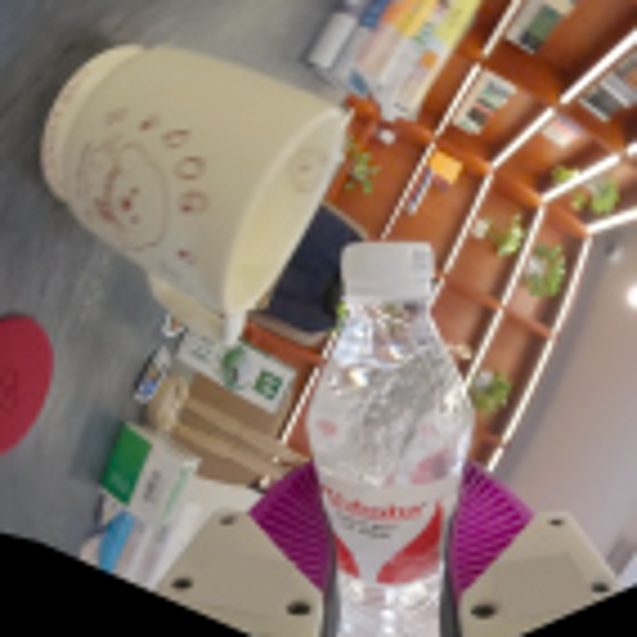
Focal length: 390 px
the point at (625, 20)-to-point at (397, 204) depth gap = 1.64 metres
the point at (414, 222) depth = 2.43 metres
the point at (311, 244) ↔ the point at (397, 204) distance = 1.63 metres
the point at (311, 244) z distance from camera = 1.01 metres
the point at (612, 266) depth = 2.07 metres
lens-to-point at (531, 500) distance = 1.93 metres
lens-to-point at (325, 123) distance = 0.14 metres
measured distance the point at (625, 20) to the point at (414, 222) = 1.80 metres
